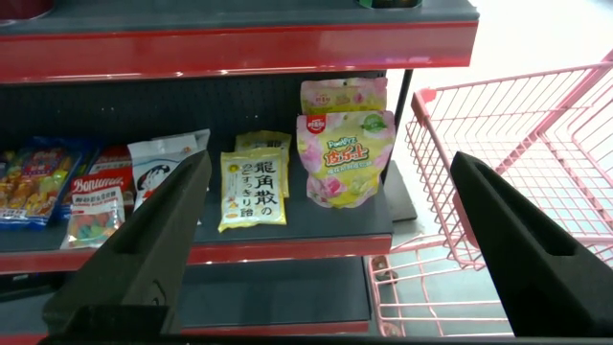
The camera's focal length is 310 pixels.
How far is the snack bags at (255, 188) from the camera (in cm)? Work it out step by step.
Physical size ~ 12.2 cm
Edge pixels: (222, 190), (281, 187)
Size in pixels = sqrt((281 - 222)**2 + (190 - 187)**2) = 59 px
Distance from the camera = focal length * physical size / size in pixels = 310 * 12.2 / 59 = 64.1 cm
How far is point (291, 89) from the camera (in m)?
0.681
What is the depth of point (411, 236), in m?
1.184
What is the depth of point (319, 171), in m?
0.573
